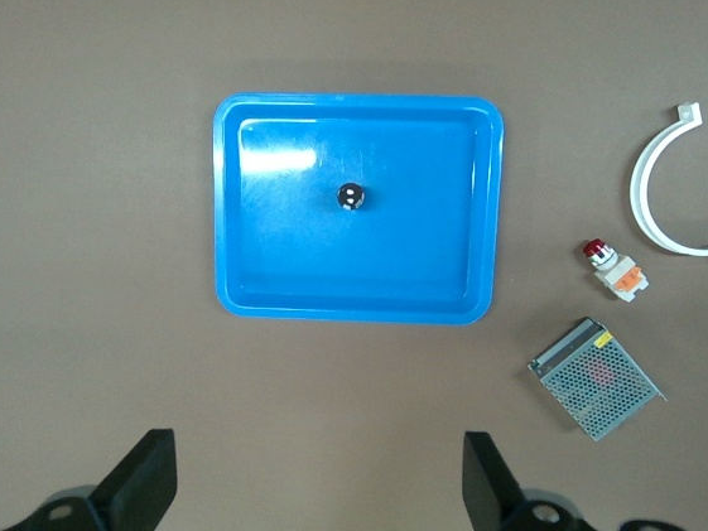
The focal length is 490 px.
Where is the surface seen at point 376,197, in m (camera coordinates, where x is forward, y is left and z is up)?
(0.601, -0.028, 0.083)

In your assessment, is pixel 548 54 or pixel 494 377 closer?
pixel 548 54

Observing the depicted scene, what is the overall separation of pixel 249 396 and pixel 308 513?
18.8 cm

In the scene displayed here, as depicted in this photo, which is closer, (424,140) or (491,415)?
(424,140)

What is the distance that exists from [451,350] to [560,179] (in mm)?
249

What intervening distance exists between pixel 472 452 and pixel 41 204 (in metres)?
0.657

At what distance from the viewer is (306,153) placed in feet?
1.956

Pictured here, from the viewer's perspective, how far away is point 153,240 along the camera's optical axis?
618mm

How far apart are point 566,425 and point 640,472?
0.401ft

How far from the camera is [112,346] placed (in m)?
0.640

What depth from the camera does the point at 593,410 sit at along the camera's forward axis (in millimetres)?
596

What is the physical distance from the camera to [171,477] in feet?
0.480

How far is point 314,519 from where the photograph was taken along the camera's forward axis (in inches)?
26.34

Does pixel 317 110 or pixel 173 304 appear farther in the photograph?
pixel 173 304

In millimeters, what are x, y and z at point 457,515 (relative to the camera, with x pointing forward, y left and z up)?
(662, -142, -343)

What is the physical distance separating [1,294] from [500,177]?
652 mm

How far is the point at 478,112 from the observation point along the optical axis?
556 millimetres

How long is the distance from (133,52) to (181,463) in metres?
0.535

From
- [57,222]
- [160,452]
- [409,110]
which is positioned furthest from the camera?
[57,222]

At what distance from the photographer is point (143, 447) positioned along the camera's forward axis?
13.4cm

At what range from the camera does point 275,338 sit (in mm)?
632

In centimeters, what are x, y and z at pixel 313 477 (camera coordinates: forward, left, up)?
(66.0, 5.5, -28.9)

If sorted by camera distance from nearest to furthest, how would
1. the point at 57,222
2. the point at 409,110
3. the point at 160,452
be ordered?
the point at 160,452 → the point at 409,110 → the point at 57,222
